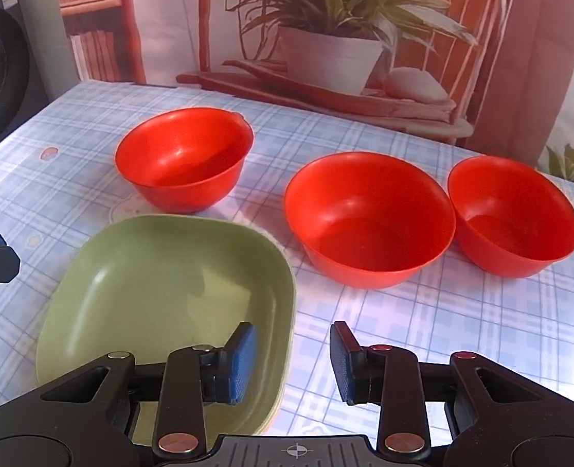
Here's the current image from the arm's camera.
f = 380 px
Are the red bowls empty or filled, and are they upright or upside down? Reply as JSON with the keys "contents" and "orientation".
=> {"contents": "empty", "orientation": "upright"}
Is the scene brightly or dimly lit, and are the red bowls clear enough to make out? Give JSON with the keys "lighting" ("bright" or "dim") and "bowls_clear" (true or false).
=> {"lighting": "bright", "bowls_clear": true}
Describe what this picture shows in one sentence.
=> A black robotic gripper is over a table with a pale checked covering, where a green dish and three red bowls sit in front of a backdrop showing a potted plant.
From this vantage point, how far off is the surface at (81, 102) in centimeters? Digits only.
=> 49.3
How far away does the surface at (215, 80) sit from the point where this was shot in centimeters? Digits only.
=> 59.7
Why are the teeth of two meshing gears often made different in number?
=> Different tooth counts let the gears change the speed and torque passed from one shaft to the other.
